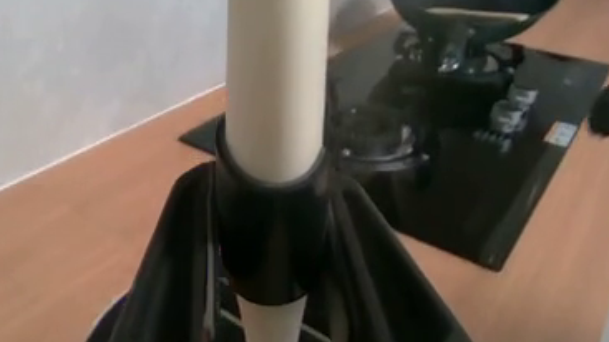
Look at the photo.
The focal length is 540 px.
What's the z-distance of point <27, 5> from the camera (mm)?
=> 577 mm
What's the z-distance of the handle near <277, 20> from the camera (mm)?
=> 84 mm
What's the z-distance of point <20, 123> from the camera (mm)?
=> 614 mm
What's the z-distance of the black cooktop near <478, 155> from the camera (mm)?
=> 700 mm
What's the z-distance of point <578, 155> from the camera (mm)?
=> 732 mm
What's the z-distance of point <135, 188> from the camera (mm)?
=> 634 mm
